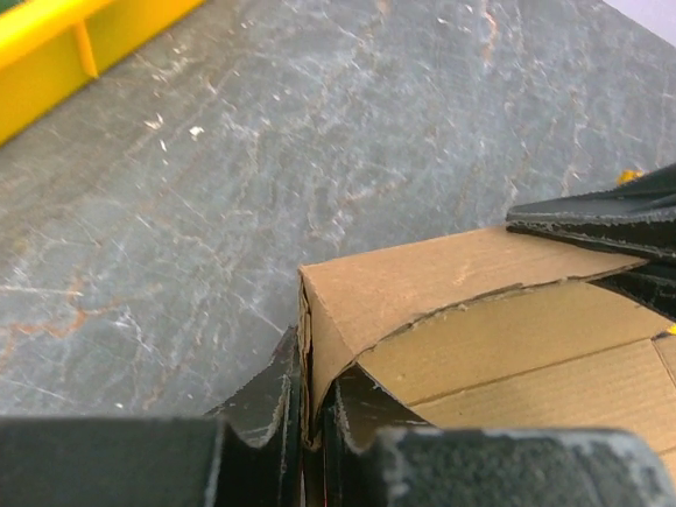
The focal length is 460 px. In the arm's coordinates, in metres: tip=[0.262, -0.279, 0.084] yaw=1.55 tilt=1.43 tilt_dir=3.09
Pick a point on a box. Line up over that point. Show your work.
Box: pixel (483, 326)
Where the gripper would land: (313, 340)
Error right in the picture ≈ 0.081 m
Error up in the picture ≈ 0.025 m
Picture right, in the arm's axes = (cos(yaw), sin(yaw)) = (cos(1.55), sin(1.55)) = (0.021, 1.000)
Picture up, in the arm's axes = (-sin(yaw), cos(yaw)) = (-1.000, 0.021)
Move = error right × picture right + error up × picture up = 0.081 × (0.021, 1.000) + 0.025 × (-1.000, 0.021) = (-0.023, 0.082) m
Target = tip + move = (0.262, -0.279) + (-0.023, 0.082) = (0.239, -0.197) m
Distance to move = √((-0.023)² + 0.082²) = 0.085 m
Already lined up (within 0.02 m)? 0.085 ≥ 0.02, so no
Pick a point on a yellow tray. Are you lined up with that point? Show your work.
Yellow tray: pixel (6, 70)
Where the gripper would land: (313, 340)
Error right in the picture ≈ -0.142 m
Error up in the picture ≈ 0.134 m
Picture right, in the arm's axes = (cos(yaw), sin(yaw)) = (cos(1.55), sin(1.55)) = (0.021, 1.000)
Picture up, in the arm's axes = (-sin(yaw), cos(yaw)) = (-1.000, 0.021)
Move = error right × picture right + error up × picture up = -0.142 × (0.021, 1.000) + 0.134 × (-1.000, 0.021) = (-0.137, -0.139) m
Target = tip + move = (0.262, -0.279) + (-0.137, -0.139) = (0.125, -0.418) m
Distance to move = √((-0.137)² + (-0.139)²) = 0.195 m
Lined up (within 0.02 m)? 0.195 ≥ 0.02, so no
